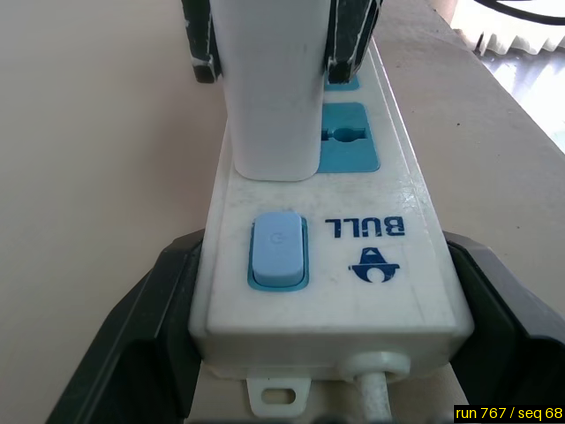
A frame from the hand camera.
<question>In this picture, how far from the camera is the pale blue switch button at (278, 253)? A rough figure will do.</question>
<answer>76 mm.</answer>
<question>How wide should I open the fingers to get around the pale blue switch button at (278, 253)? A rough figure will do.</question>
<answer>It measures about 11 mm.</answer>
